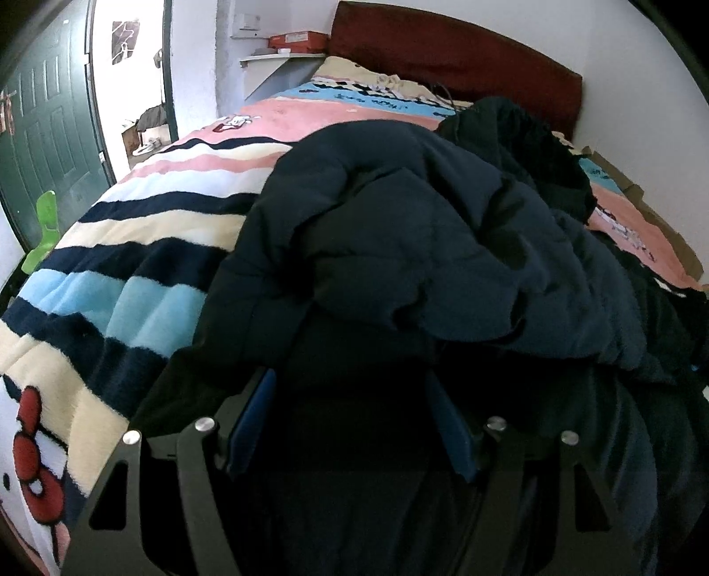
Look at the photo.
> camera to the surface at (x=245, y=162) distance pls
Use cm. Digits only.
27.3
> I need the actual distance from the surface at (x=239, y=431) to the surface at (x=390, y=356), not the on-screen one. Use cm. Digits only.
6.9
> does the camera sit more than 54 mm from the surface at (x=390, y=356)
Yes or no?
yes
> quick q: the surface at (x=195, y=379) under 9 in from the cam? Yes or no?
yes
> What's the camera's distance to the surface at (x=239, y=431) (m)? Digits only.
0.071
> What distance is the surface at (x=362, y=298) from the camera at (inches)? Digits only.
4.2
